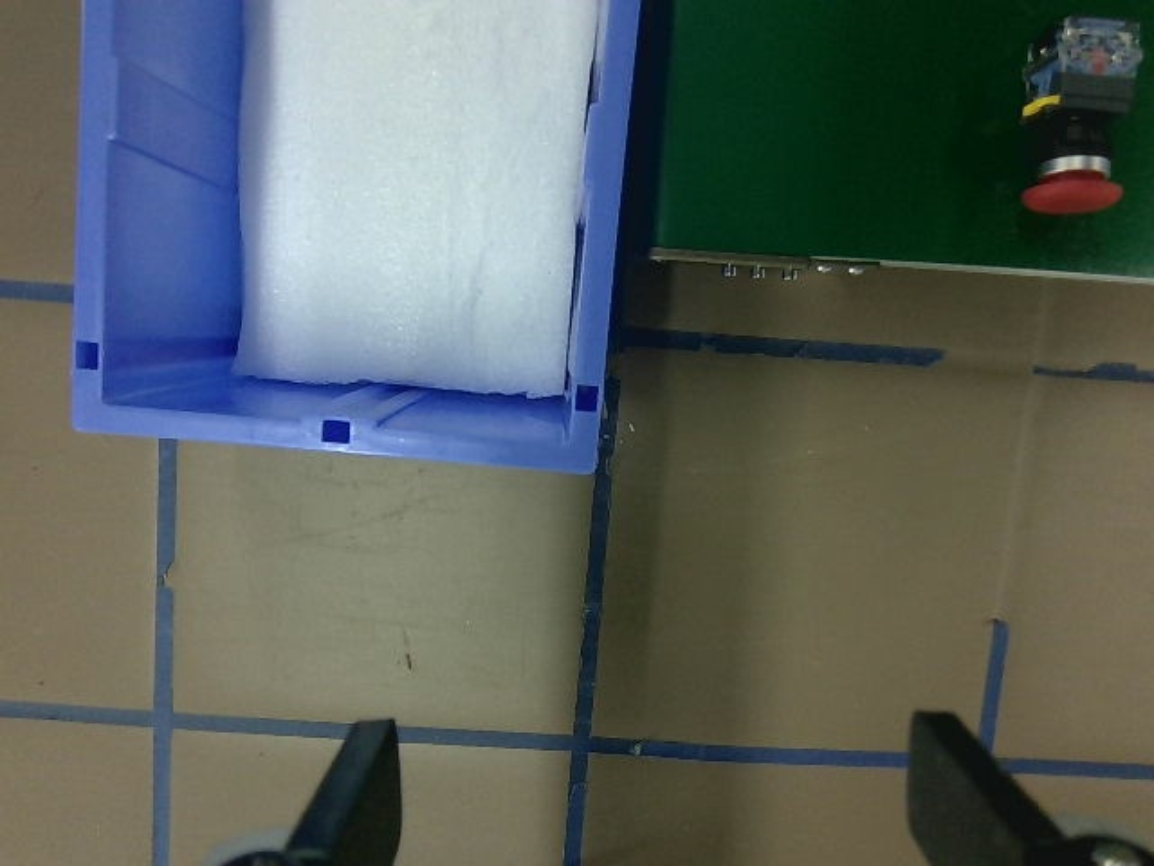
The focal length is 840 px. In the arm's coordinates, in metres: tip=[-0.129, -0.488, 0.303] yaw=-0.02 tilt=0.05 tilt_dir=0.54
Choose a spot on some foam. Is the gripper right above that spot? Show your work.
Foam: pixel (415, 127)
Where the gripper would land: (586, 490)
Gap right in the image ~ -0.080 m
Gap up in the image ~ 0.188 m
Image right, in the arm's axes = (cos(yaw), sin(yaw)) = (cos(-0.02), sin(-0.02)) = (1.000, -0.020)
Image up, in the arm's axes = (-sin(yaw), cos(yaw)) = (0.020, 1.000)
Move = gap right * image right + gap up * image up = -0.080 * (1.000, -0.020) + 0.188 * (0.020, 1.000) = (-0.076, 0.190) m
Target = tip + move = (-0.129, -0.488) + (-0.076, 0.190) = (-0.205, -0.298) m
Length of the move = sqrt((-0.076)**2 + 0.190**2) = 0.205 m
Lined up (within 0.02 m)? 0.205 >= 0.02, so no
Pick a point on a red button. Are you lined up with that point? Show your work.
Red button: pixel (1064, 193)
Where the gripper would land: (586, 490)
Gap right in the image ~ 0.213 m
Gap up in the image ~ 0.140 m
Image right, in the arm's axes = (cos(yaw), sin(yaw)) = (cos(-0.02), sin(-0.02)) = (1.000, -0.020)
Image up, in the arm's axes = (-sin(yaw), cos(yaw)) = (0.020, 1.000)
Move = gap right * image right + gap up * image up = 0.213 * (1.000, -0.020) + 0.140 * (0.020, 1.000) = (0.216, 0.136) m
Target = tip + move = (-0.129, -0.488) + (0.216, 0.136) = (0.087, -0.352) m
Length of the move = sqrt(0.216**2 + 0.136**2) = 0.255 m
Lined up (within 0.02 m)? 0.255 >= 0.02, so no
